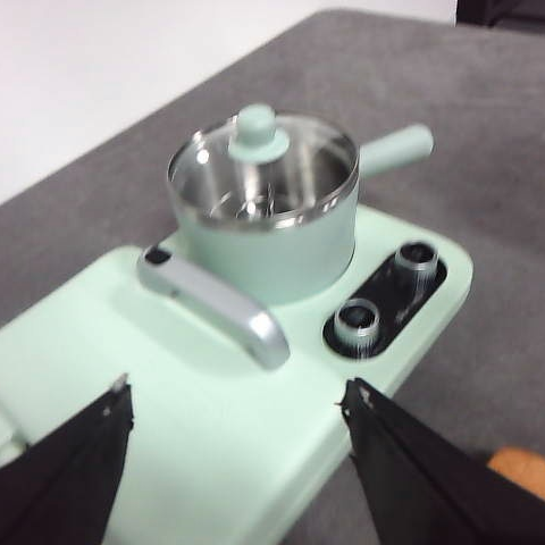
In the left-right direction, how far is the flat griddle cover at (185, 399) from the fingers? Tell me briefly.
Estimate: 36 millimeters left.
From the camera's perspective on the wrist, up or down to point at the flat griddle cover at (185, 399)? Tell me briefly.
Down, in the camera frame.
